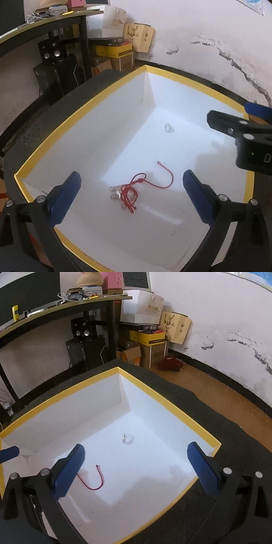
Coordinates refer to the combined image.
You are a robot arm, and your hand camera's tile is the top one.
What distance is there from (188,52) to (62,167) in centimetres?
153.2

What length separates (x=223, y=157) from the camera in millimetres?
236

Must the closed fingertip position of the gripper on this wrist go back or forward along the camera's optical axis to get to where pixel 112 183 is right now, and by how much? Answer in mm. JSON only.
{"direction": "forward", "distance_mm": 70}

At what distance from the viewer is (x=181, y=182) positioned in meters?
0.206

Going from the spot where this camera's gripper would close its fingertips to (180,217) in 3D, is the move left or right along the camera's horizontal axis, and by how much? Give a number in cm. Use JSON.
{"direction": "right", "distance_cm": 7.8}

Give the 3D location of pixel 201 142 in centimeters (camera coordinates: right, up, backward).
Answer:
(14.7, -1.4, -26.0)

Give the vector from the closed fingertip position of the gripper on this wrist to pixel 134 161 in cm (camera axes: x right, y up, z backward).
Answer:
(0.3, -1.2, -9.8)

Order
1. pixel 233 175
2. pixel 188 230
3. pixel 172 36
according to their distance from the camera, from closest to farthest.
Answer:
1. pixel 188 230
2. pixel 233 175
3. pixel 172 36

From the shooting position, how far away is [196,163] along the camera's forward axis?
0.229m

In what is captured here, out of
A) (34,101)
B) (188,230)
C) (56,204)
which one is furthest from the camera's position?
(34,101)

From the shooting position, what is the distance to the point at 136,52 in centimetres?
138.5

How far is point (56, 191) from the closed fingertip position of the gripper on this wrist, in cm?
7.8

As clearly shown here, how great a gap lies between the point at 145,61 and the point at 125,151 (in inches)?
60.94

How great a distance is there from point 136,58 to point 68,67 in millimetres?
1014

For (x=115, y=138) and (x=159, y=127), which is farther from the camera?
(x=159, y=127)

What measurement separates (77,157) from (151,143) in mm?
142

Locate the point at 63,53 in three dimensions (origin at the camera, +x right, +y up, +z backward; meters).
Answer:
(-0.508, 0.589, -0.660)

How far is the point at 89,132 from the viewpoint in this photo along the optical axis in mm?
191

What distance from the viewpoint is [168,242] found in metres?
0.141

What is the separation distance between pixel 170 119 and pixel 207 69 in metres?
1.336

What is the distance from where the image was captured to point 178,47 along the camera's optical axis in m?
1.129

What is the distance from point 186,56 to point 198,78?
12.10 inches

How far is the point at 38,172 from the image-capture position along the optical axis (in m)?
0.120

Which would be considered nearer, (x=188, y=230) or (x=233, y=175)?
(x=188, y=230)

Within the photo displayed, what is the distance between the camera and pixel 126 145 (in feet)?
0.816

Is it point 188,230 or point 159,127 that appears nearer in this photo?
point 188,230

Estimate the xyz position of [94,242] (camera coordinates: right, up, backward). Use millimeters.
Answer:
(-59, -162, -136)
